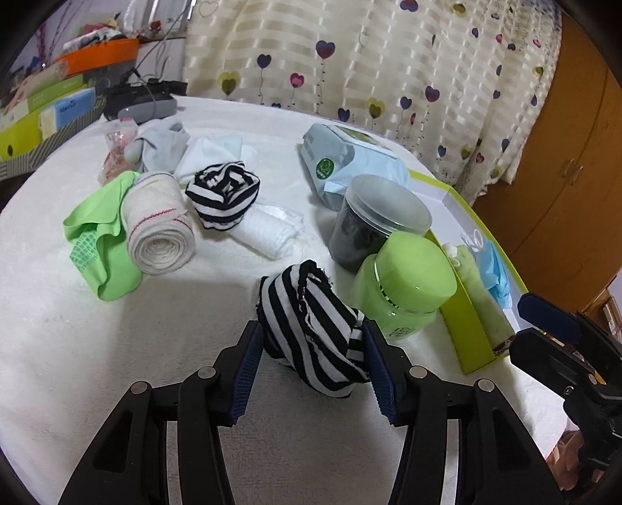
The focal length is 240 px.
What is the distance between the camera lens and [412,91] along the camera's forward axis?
1.917 ft

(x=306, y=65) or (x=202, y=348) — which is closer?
(x=202, y=348)

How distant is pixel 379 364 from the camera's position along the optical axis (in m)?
0.084

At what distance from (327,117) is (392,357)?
76.2 cm

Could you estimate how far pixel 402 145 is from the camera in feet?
2.574

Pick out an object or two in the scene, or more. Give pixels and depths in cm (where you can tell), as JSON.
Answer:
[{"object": "white table", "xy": [78, 330]}, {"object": "green jar", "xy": [404, 288], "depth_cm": 11.4}]

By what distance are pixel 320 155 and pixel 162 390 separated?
0.809 ft

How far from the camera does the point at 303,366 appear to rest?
10.5 centimetres

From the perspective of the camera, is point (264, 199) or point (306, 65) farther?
point (306, 65)

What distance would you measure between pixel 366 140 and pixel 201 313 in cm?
22.2

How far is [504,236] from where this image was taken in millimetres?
788

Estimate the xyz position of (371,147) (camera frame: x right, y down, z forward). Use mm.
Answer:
(60, -114, 210)

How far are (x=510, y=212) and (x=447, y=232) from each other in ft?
2.768

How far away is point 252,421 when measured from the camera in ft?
0.323

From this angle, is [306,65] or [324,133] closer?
[324,133]

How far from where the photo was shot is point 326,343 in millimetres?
101

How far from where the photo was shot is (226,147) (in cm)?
18.9

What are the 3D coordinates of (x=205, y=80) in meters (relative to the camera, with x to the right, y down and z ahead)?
(-0.273, -0.479, 0.443)
